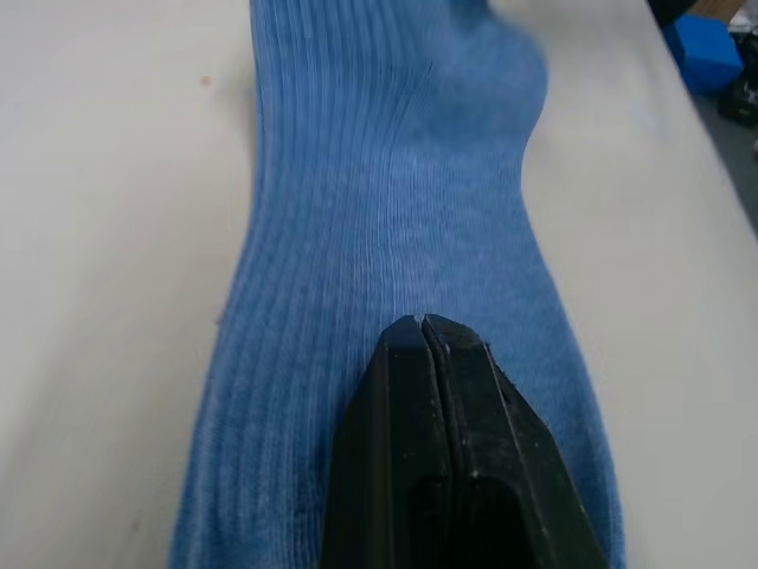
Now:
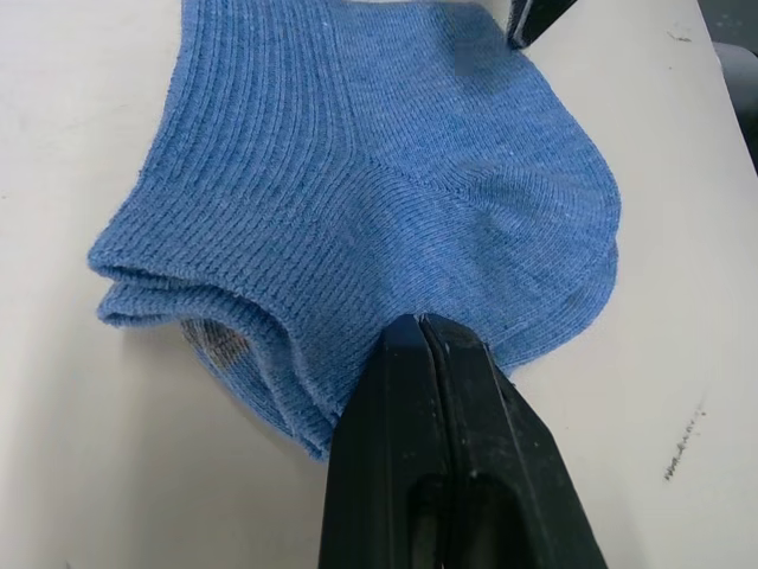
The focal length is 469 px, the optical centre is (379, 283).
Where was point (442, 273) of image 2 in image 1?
hidden
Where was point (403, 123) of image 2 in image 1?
hidden
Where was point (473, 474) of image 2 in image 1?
on the gripper
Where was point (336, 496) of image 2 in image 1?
on the gripper
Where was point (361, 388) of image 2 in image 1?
on the gripper
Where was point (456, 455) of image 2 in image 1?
on the gripper
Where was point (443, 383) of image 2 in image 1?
on the gripper
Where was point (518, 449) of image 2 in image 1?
on the gripper
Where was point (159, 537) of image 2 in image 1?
out of view
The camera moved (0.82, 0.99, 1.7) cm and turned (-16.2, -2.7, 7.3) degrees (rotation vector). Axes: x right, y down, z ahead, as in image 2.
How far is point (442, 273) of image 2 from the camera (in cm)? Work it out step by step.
In image 1: hidden, so can't triangulate
Depth: about 10.0 cm
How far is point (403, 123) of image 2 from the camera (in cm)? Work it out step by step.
In image 1: hidden, so can't triangulate
Depth: about 11.6 cm
